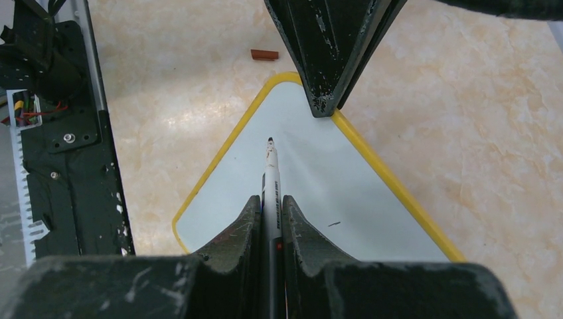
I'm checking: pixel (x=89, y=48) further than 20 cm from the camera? Yes
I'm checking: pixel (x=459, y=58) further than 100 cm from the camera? No
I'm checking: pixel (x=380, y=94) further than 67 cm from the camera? No
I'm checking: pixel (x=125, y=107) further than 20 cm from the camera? Yes
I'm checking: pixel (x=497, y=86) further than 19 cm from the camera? Yes
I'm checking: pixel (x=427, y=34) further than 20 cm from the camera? Yes
